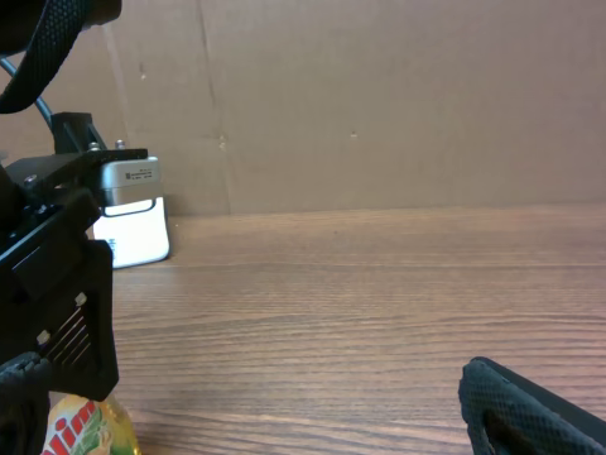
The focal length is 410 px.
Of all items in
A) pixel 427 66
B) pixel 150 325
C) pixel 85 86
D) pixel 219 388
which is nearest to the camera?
pixel 219 388

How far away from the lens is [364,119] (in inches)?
22.71

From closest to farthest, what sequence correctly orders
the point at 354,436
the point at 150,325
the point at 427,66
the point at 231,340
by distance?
the point at 354,436, the point at 231,340, the point at 150,325, the point at 427,66

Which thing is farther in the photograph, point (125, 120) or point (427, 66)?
point (125, 120)

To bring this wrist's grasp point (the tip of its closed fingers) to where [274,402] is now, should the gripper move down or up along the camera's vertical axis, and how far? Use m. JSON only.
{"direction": "down", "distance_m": 0.101}

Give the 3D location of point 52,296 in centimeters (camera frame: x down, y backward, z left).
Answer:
(2.7, -15.0, 9.7)

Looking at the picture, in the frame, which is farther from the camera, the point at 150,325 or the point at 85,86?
the point at 85,86

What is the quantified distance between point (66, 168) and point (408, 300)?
13.53 inches

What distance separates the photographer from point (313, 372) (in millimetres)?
343

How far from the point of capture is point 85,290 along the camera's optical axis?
16.9 cm

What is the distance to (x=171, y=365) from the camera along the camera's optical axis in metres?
0.355

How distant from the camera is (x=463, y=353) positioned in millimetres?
355

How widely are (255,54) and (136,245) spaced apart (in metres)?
0.299

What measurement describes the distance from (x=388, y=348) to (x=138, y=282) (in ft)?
0.987

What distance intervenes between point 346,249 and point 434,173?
187 mm

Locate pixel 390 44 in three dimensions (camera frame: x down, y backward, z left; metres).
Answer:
(-0.234, -0.533, -0.111)

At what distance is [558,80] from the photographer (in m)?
0.541

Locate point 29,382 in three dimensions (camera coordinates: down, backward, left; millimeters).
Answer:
(33, -82, 59)

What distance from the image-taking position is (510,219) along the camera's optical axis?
57.5cm

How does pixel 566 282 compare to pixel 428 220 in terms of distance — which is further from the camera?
pixel 428 220

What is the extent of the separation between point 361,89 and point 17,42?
1.569 feet

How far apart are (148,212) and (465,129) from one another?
1.435 ft

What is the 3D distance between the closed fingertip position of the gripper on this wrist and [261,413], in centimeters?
23.8

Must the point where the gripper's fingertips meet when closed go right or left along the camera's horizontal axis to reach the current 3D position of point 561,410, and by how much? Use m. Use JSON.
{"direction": "right", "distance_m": 0.052}

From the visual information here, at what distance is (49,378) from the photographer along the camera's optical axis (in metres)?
0.091

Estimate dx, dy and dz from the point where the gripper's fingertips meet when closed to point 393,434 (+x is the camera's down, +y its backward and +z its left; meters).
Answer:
(0.108, -0.193, -0.071)

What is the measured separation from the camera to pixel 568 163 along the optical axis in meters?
0.585
